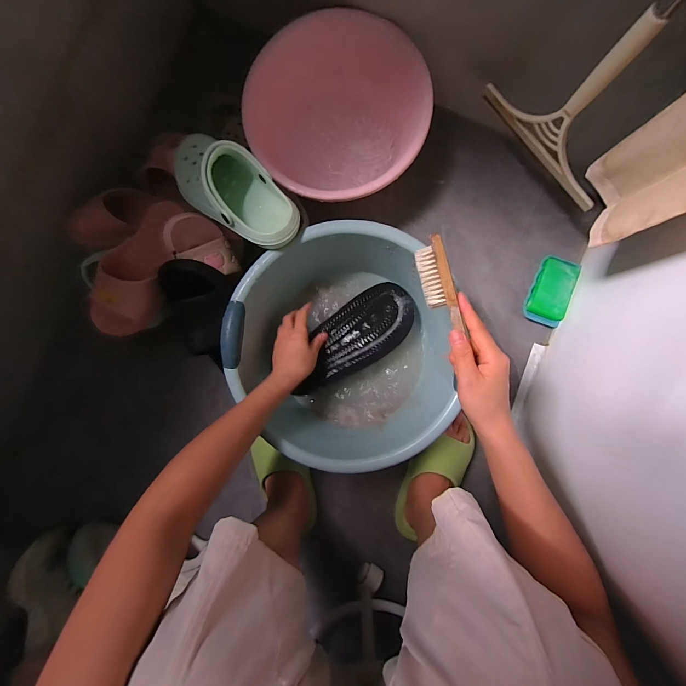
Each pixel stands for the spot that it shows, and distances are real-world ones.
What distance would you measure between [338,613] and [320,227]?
0.679 m

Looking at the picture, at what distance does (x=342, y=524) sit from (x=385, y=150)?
734 mm

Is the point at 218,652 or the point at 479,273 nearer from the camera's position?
the point at 218,652

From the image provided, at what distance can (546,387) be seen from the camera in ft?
1.821

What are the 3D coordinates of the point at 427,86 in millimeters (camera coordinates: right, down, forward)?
(134, -408, 504)

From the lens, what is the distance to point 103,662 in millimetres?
207

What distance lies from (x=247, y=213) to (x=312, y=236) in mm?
113

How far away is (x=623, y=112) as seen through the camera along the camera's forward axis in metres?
0.464

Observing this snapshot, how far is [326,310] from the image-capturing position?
617 millimetres

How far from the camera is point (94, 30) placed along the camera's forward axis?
1.727 feet

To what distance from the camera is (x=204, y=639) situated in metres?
0.220

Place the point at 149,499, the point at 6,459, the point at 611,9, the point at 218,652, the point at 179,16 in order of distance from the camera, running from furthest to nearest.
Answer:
the point at 6,459
the point at 179,16
the point at 611,9
the point at 149,499
the point at 218,652

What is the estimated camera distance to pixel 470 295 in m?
0.610

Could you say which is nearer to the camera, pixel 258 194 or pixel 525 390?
pixel 258 194

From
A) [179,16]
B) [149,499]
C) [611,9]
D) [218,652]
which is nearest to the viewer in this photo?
[218,652]

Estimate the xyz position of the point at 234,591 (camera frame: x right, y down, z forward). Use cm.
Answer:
(-8.9, 20.5, 26.0)

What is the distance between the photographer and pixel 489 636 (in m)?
0.212

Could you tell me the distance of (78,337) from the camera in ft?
2.356

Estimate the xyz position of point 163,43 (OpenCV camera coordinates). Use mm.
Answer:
(-337, -562, 593)

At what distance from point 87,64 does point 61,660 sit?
2.614 feet

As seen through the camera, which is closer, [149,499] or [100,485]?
[149,499]

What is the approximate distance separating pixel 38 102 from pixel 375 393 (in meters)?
0.730

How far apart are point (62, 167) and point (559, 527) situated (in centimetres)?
90.4
